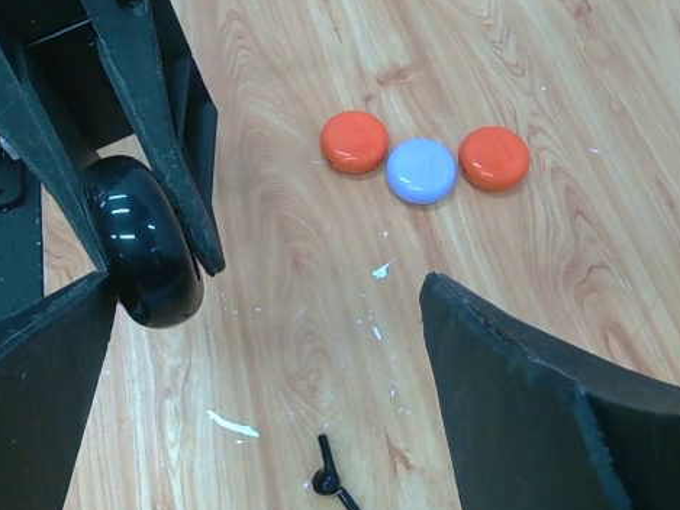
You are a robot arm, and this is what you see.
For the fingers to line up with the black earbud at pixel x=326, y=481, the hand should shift 2.6 centimetres right.
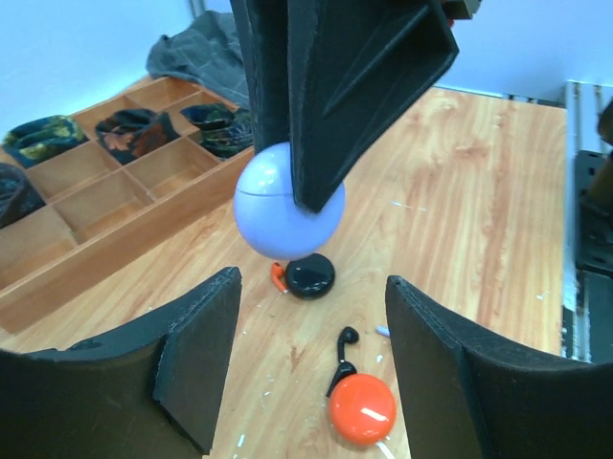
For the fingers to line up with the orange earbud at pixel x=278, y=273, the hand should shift 3.5 centimetres left.
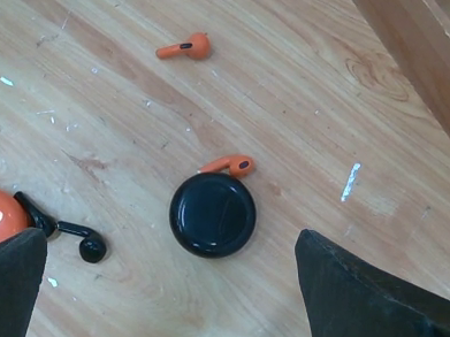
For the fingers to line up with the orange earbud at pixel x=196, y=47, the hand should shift 1.1 centimetres right.
